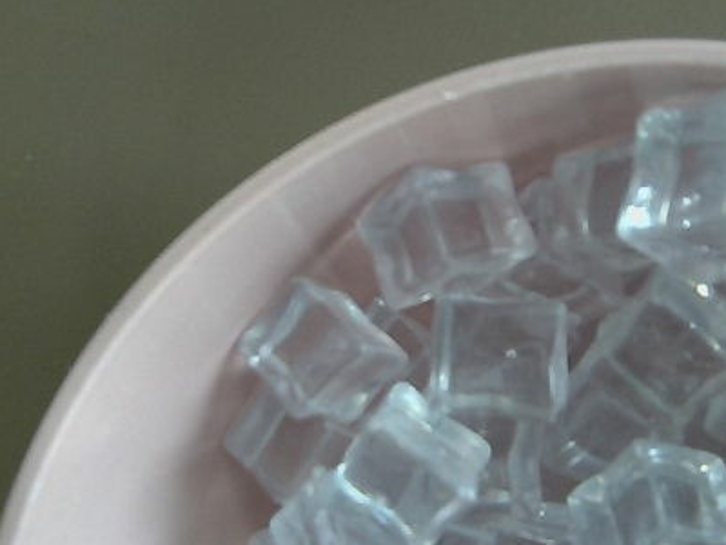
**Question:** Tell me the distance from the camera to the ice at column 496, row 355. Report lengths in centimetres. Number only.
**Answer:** 16.4

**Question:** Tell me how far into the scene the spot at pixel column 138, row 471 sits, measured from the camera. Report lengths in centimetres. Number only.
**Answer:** 15.7

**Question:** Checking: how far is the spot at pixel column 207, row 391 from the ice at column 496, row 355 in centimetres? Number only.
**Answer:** 5.8

